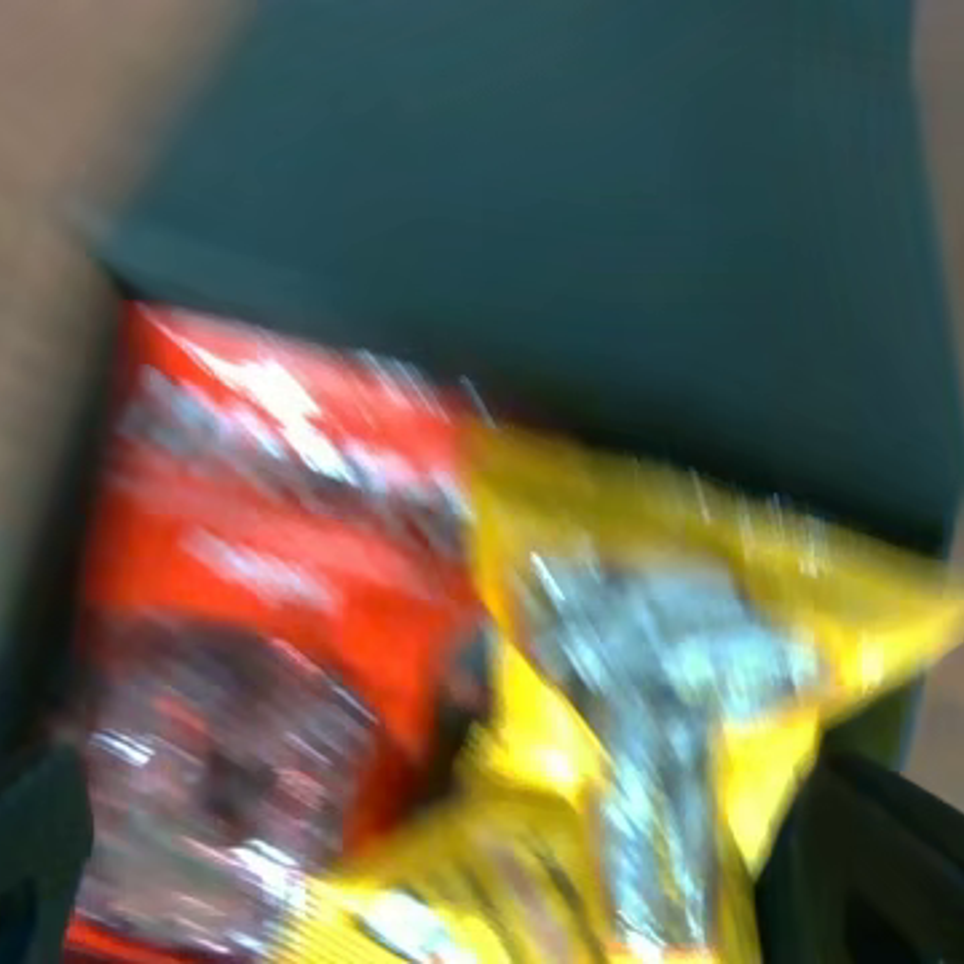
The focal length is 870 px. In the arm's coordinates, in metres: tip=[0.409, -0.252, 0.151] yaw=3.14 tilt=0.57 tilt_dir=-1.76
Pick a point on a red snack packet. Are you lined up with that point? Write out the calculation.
Red snack packet: pixel (282, 606)
Where the gripper would land: (377, 674)
Error right in the image ≈ -0.022 m
Error up in the image ≈ 0.016 m
Image right, in the arm's axes = (cos(yaw), sin(yaw)) = (cos(3.14), sin(3.14)) = (-1.000, 0.002)
Image up, in the arm's axes = (-sin(yaw), cos(yaw)) = (-0.002, -1.000)
Move = error right × image right + error up × image up = -0.022 × (-1.000, 0.002) + 0.016 × (-0.002, -1.000) = (0.022, -0.016) m
Goal = tip + move = (0.409, -0.252) + (0.022, -0.016) = (0.431, -0.268) m
Distance to move = √(0.022² + (-0.016)²) = 0.027 m
Lined up (within 0.02 m)? 0.027 ≥ 0.02, so no
